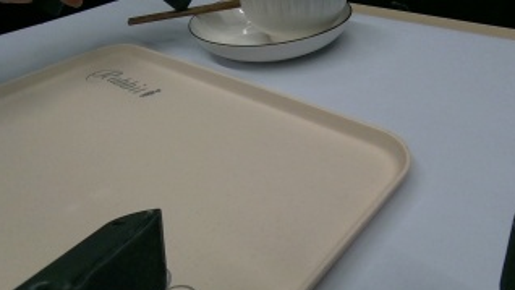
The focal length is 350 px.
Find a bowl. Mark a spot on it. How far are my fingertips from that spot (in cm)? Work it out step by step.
Where the fingertips would meet: at (325, 214), depth ~ 11.2 cm
Bowl: at (289, 20), depth ~ 36.6 cm
Forward = object depth - fingertip depth = 36.6 - 11.2 = 25.4 cm
Right of the fingertips ~ -1.8 cm
Down from the fingertips ~ -18.8 cm
Straight-line distance = sqrt(forward**2 + right**2 + down**2) = sqrt(25.4**2 + (-1.8)**2 + (-18.8)**2) = 31.7 cm
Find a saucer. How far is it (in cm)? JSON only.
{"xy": [234, 47], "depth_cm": 34.1}
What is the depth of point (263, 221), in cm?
21.0
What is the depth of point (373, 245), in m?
0.196
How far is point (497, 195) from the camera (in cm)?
21.6
